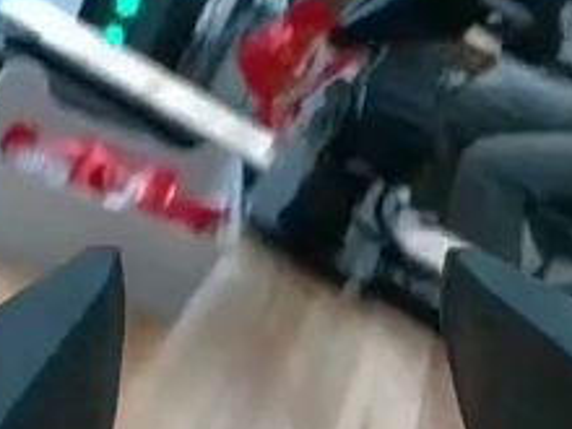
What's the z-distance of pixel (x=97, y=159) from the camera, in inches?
Pixel (x=97, y=159) sits about 23.6 in away.
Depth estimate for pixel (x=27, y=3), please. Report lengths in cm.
It's roughly 86.9 cm from the lens.
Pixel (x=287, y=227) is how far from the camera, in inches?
It's 29.1 in away.
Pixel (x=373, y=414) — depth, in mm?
That's 629 mm.
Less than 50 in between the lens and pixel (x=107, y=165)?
Yes.
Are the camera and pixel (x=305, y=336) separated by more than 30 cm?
Yes.
